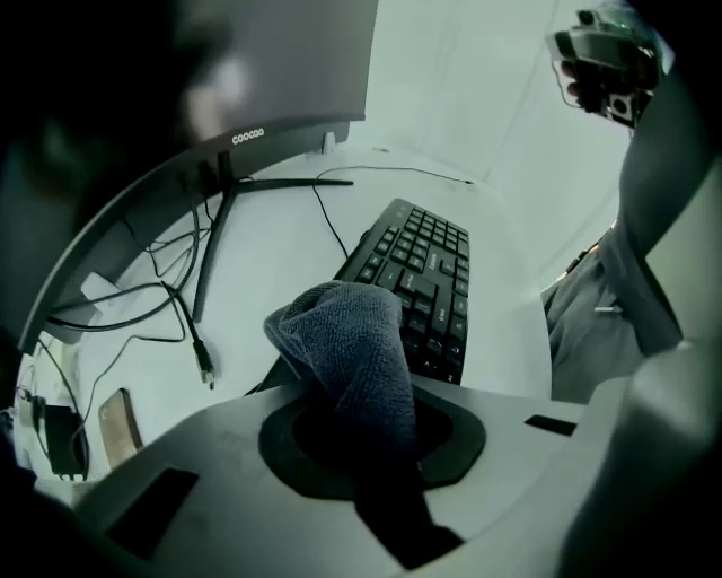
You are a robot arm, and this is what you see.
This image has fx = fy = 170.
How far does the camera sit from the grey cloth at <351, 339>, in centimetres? The distance between the lens and the grey cloth at <351, 339> is 7.3 cm.
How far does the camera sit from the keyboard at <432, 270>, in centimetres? The distance between the lens and the keyboard at <432, 270> is 18.0 cm.
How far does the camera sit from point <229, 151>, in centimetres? The distance between the lens and point <229, 151> is 17.2 cm.
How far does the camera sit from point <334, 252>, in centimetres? The distance between the lens and point <334, 252> is 19.8 cm.
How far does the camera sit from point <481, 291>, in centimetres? The distance between the lens and point <481, 291> is 19.7 cm.
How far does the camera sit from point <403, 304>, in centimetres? The distance between the lens and point <403, 304> is 14.6 cm.
